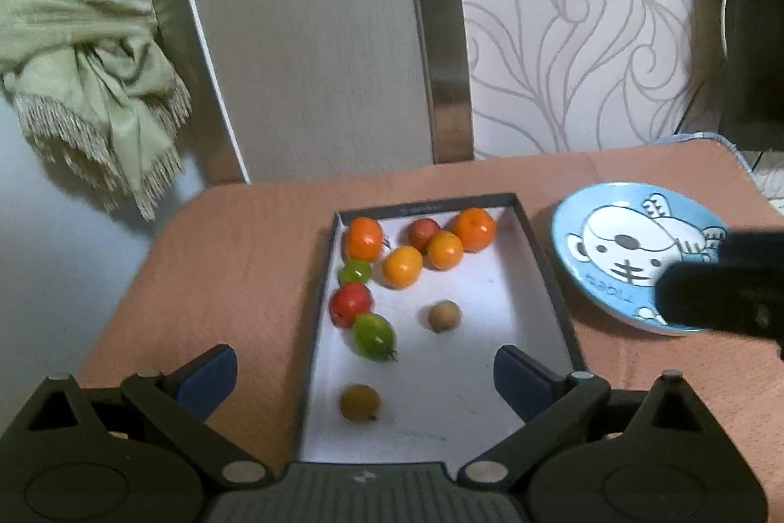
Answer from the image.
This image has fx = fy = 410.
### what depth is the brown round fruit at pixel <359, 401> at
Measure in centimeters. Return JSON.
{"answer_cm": 25.5}

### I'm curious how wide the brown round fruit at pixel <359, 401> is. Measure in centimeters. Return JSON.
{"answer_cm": 2.7}

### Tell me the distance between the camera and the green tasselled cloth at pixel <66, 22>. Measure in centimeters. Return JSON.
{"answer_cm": 31.2}

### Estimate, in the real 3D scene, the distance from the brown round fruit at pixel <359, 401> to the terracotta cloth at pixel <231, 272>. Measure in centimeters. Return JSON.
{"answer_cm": 22.3}

